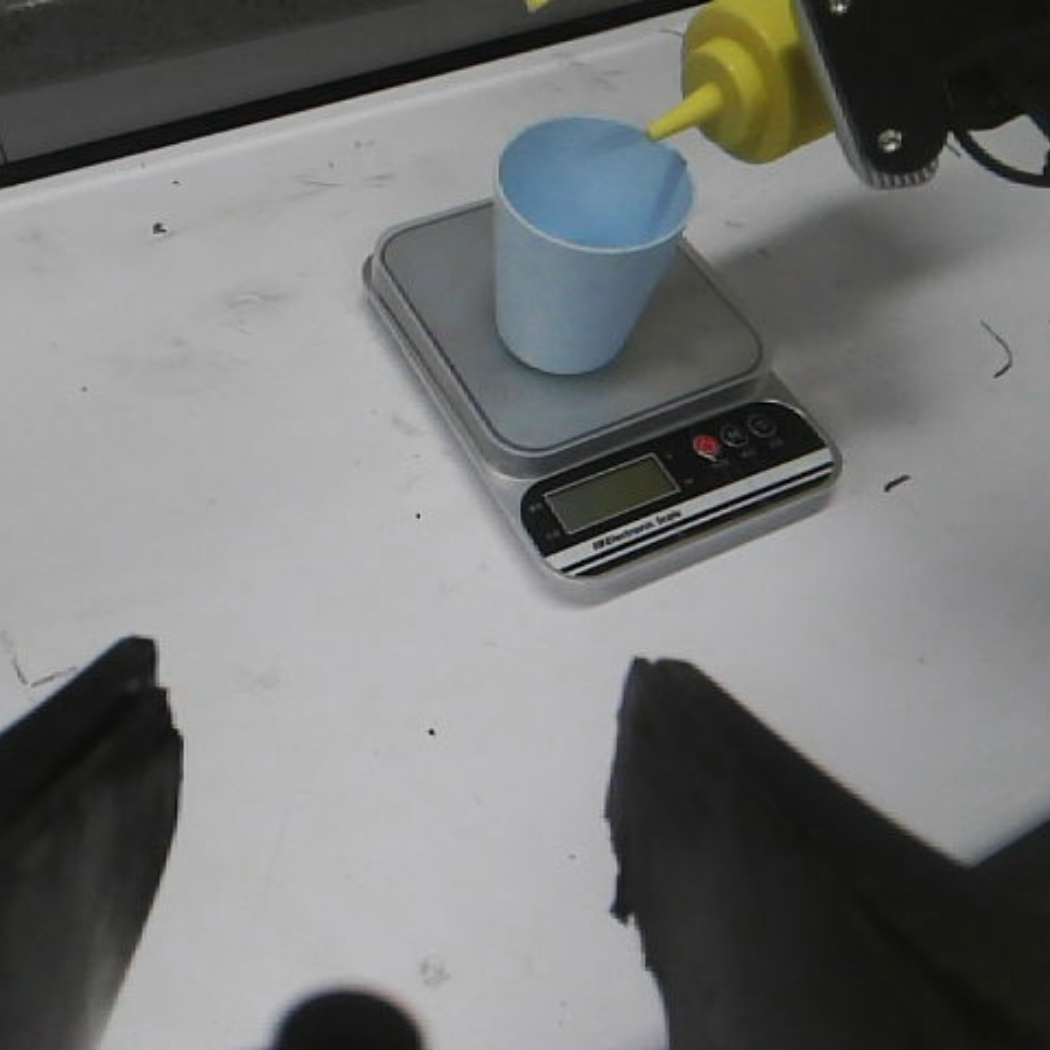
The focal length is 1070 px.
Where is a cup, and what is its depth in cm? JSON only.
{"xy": [593, 197], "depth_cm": 44.4}
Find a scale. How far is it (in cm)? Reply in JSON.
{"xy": [646, 464], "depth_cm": 44.9}
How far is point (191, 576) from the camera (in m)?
0.431
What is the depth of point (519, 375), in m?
0.454
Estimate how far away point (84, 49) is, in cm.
52.1
